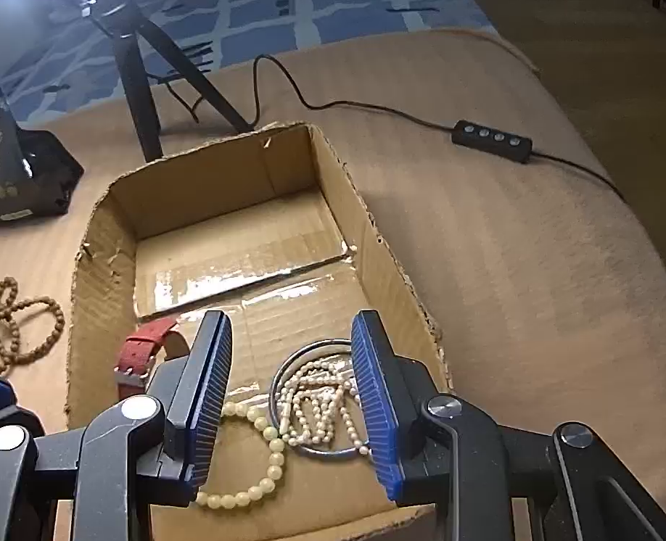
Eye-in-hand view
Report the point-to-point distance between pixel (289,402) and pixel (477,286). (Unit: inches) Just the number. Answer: 5.3
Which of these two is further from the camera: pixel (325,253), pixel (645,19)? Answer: pixel (645,19)
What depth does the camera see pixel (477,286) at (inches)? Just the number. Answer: 10.8
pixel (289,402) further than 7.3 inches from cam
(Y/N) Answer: Y.
